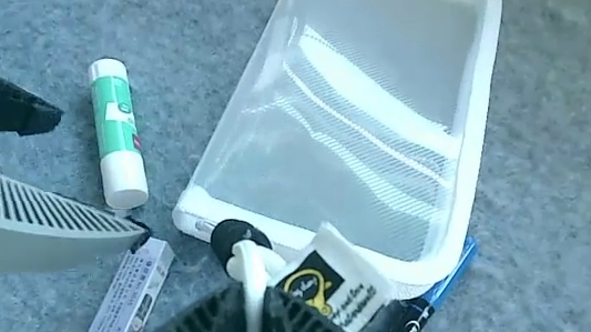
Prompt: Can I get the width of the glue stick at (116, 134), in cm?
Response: The glue stick at (116, 134): about 1.9 cm.

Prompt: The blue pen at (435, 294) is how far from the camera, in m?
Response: Close to 0.225 m.

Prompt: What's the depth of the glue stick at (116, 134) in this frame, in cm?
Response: It's roughly 24.5 cm from the lens.

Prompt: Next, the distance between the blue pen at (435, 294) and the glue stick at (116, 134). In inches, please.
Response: Somewhere around 6.6 in.

